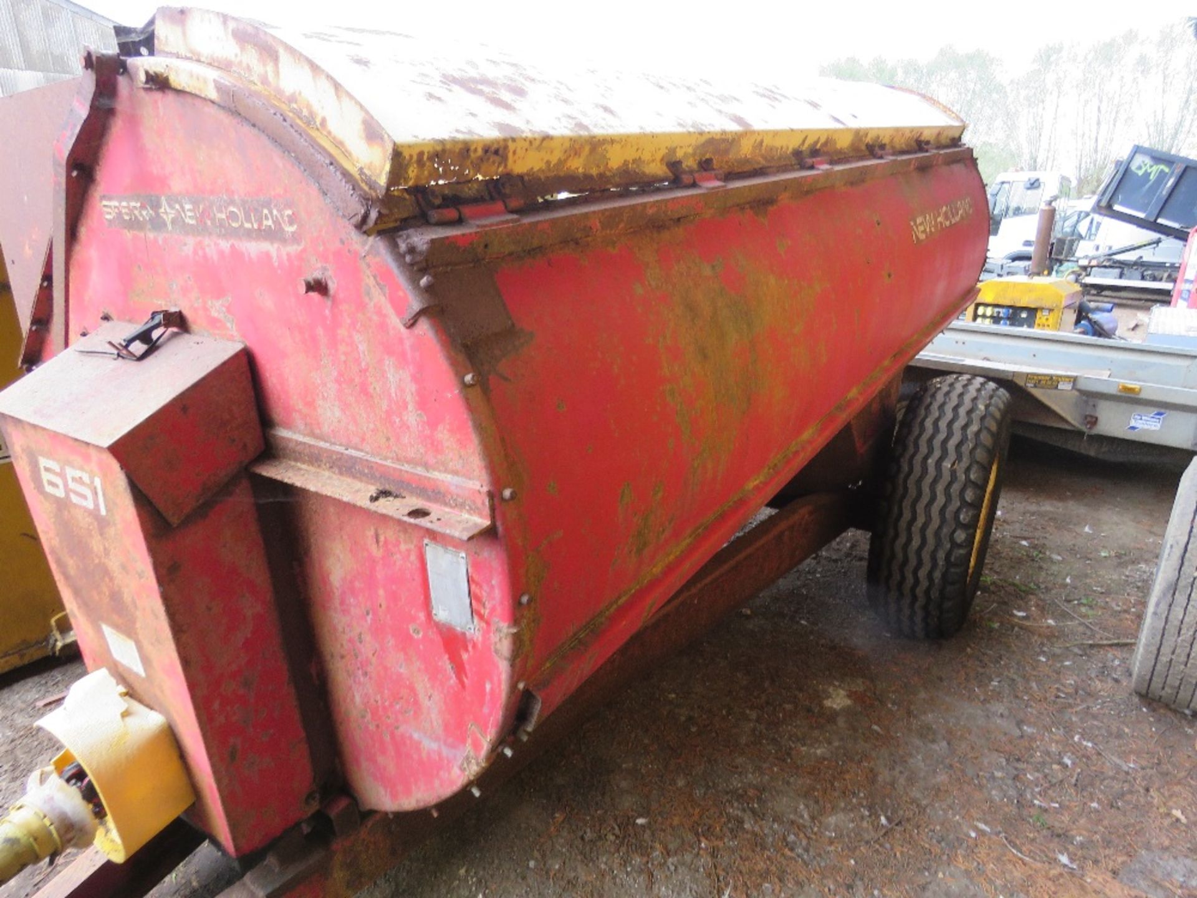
the black rubber tyre at [937, 504] length estimate ... 0.9 m
the metal data plate at [449, 585] z-depth ... 1.7 m
